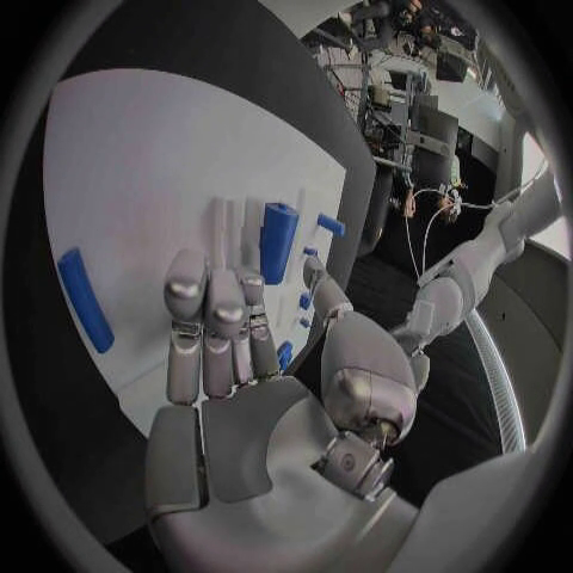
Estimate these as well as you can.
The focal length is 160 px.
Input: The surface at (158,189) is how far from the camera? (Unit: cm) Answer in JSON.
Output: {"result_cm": 7.0}
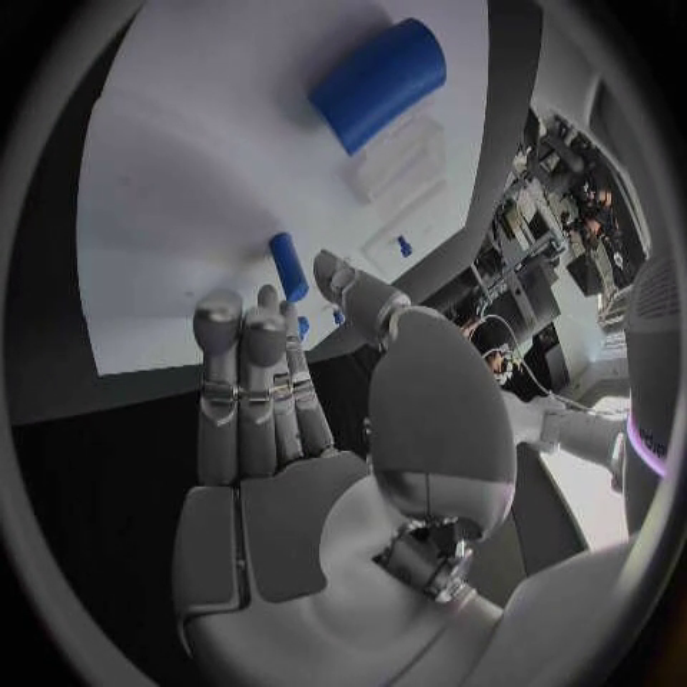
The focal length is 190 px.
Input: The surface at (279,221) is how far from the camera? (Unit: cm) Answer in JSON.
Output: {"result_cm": 12.2}
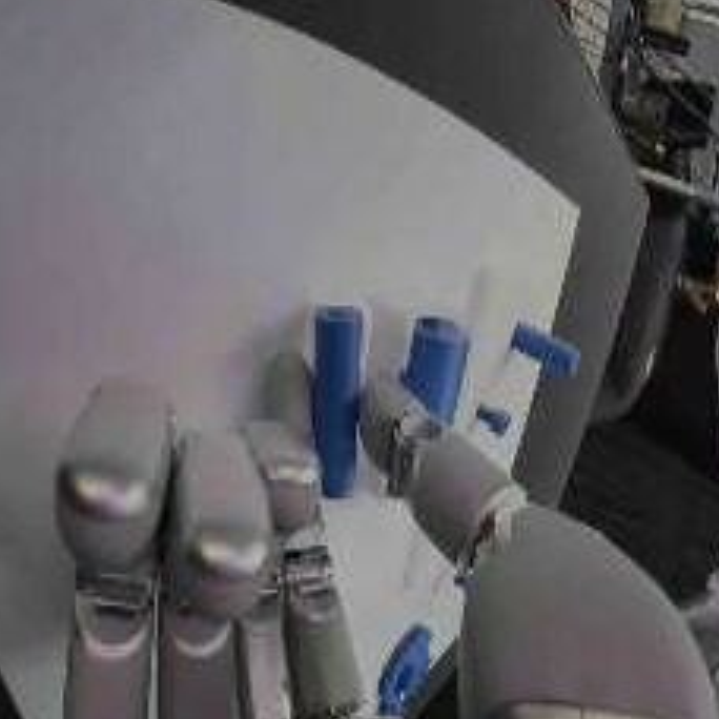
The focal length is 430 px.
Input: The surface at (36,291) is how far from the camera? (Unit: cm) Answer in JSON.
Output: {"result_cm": 7.8}
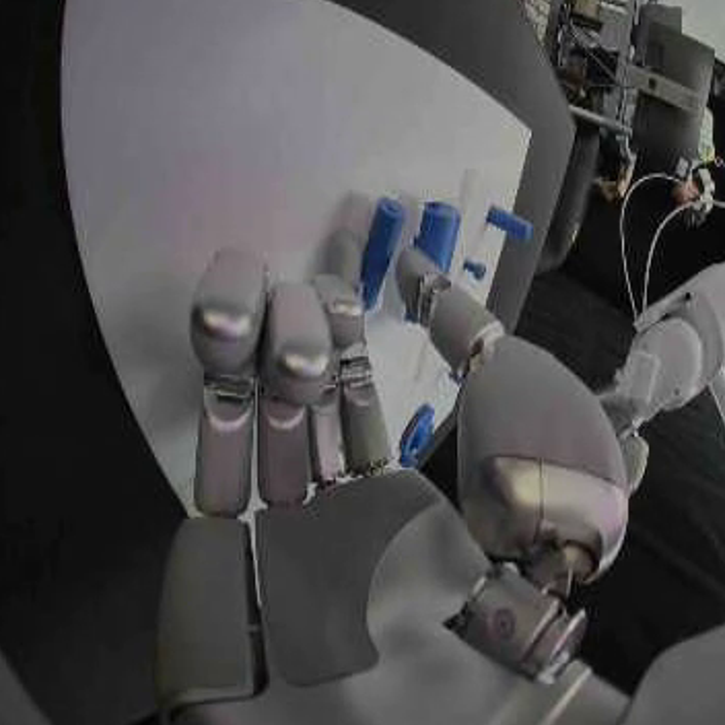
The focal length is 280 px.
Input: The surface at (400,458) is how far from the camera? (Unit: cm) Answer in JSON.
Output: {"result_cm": 33.2}
